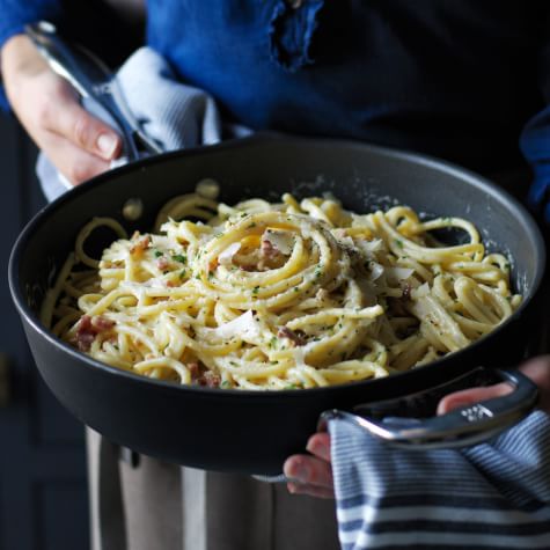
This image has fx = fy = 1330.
How long is the bucatini pasta seen at column 278, row 292 in actual size (meters)?
Answer: 0.269
Compare the depth of the skillet handle seen at column 448, row 423 and the bucatini pasta seen at column 278, row 292; which is closer to the camera?
Answer: skillet handle
